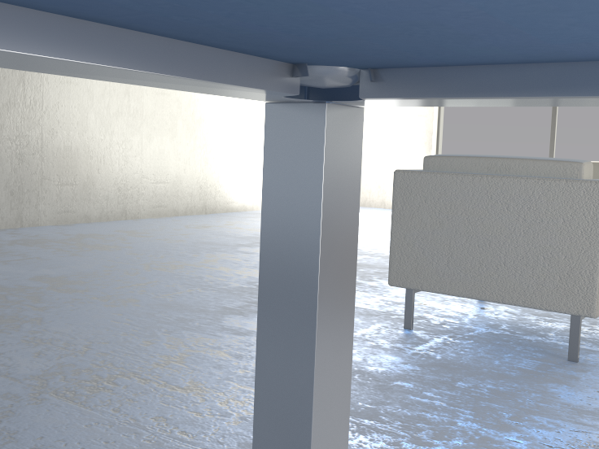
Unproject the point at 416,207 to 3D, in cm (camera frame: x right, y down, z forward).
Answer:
(43, -6, 264)

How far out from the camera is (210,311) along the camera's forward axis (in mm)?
2856

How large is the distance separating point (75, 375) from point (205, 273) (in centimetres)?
170

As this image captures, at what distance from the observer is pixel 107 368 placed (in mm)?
2087

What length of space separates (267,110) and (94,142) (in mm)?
5018

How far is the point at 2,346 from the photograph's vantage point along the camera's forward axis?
2258 mm

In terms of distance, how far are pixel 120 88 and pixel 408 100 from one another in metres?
5.37

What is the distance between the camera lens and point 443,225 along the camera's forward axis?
2.58 metres

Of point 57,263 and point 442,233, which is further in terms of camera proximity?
point 57,263

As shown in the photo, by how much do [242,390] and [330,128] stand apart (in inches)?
45.7

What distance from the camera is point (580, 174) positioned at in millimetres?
2369

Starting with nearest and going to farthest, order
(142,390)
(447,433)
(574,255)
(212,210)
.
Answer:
(447,433) < (142,390) < (574,255) < (212,210)

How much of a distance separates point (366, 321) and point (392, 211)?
45 centimetres

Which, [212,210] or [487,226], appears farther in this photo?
[212,210]

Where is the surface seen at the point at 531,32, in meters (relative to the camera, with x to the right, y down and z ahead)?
(0.19, -0.15, 0.58)

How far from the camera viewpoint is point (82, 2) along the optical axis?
1.71 ft

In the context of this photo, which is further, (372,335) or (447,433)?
(372,335)

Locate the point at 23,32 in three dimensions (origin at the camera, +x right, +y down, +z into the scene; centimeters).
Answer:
(-21, -15, 55)

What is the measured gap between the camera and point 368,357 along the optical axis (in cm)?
232

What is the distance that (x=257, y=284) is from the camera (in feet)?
11.4

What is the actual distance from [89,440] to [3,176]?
3.98 m

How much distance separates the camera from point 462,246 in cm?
255

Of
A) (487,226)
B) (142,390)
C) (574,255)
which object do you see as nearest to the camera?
(142,390)
